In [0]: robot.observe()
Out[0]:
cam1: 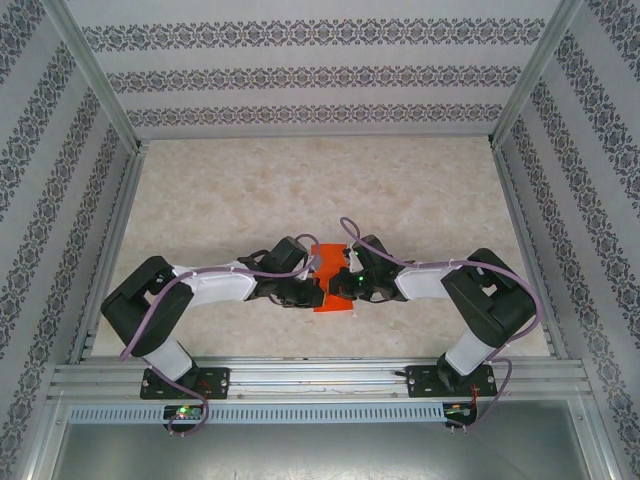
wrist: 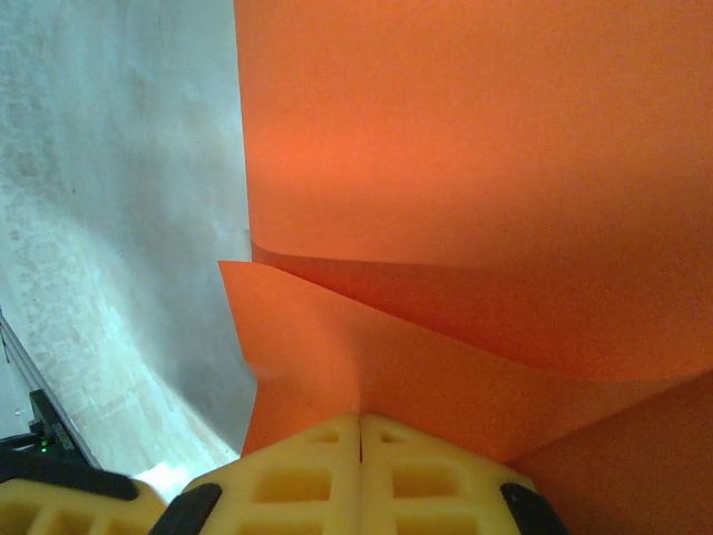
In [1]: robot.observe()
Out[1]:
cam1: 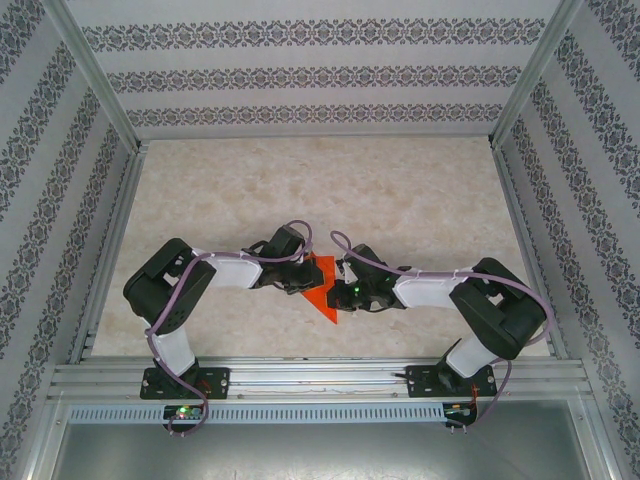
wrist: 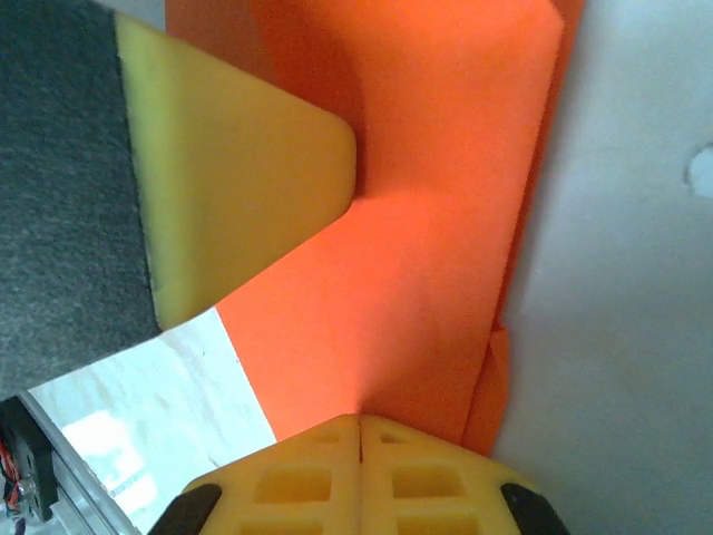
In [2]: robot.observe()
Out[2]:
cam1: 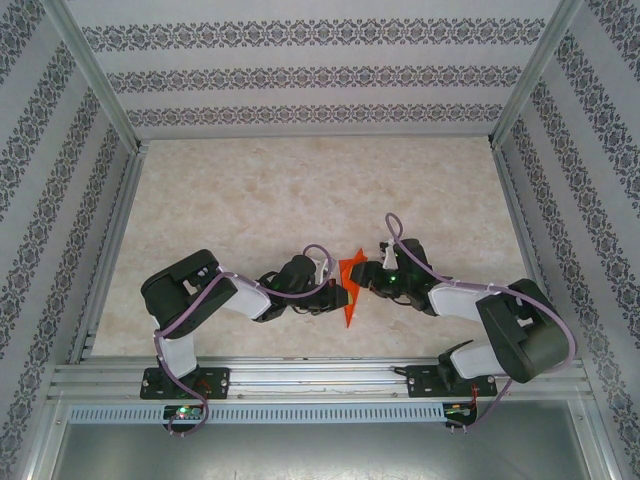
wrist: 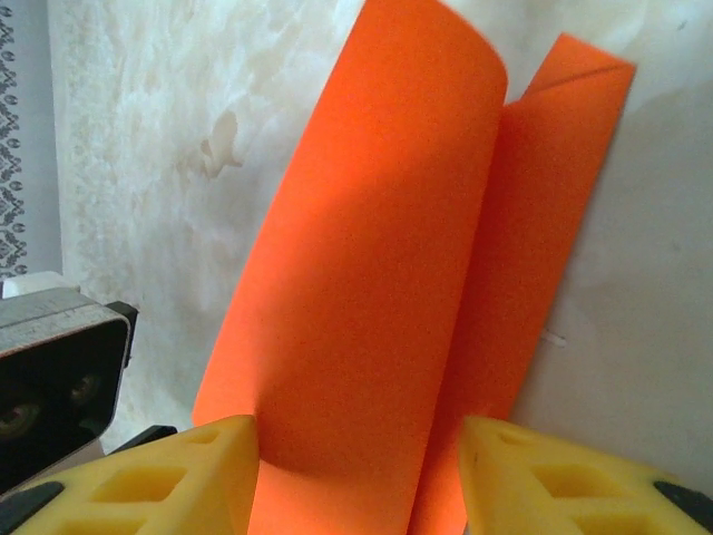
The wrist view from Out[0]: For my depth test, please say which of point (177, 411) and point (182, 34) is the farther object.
point (177, 411)
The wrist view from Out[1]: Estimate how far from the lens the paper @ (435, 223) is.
7.1 cm
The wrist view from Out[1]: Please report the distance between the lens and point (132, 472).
19.0 cm
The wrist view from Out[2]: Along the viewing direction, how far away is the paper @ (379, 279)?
8.4 cm
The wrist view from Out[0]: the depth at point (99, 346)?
23.7 cm
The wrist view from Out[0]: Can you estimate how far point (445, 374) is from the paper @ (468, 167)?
3.5 cm
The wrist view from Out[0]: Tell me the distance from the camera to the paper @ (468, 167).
6.5 cm
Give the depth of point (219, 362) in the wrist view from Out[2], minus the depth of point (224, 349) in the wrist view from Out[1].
-2.8 cm
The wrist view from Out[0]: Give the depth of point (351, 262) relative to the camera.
8.7 cm
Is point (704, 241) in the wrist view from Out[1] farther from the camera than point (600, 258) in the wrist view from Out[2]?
no
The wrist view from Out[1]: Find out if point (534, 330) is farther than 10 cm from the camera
no
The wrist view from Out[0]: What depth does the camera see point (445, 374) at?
7.6 cm
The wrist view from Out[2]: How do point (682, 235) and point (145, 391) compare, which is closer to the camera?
point (682, 235)
